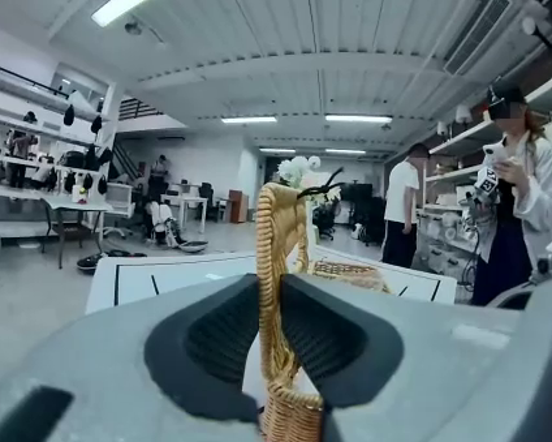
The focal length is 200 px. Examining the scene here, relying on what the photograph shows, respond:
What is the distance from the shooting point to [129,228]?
10.992 feet

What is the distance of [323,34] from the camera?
1677 mm

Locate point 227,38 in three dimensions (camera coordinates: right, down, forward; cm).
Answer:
(-63.7, -233.2, 181.8)

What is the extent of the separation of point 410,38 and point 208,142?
4.784 m

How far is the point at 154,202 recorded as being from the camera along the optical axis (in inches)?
117.65

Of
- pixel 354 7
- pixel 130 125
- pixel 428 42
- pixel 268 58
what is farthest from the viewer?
pixel 130 125

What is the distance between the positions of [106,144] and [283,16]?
321.3cm

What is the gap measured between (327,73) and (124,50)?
3.297m

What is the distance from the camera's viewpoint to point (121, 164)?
4.849 metres

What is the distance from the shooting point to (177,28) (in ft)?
5.130

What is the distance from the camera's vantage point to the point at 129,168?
4.898m

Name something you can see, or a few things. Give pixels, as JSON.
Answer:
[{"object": "lid", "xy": [276, 241]}]

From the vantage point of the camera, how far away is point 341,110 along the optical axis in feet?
11.960

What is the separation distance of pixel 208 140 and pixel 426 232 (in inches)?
202.54

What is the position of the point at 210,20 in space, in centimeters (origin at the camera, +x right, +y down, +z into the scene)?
(-78.2, -231.3, 148.8)

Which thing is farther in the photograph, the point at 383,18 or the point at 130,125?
the point at 130,125

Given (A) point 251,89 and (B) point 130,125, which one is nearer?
(A) point 251,89

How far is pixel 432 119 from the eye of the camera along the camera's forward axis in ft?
11.043
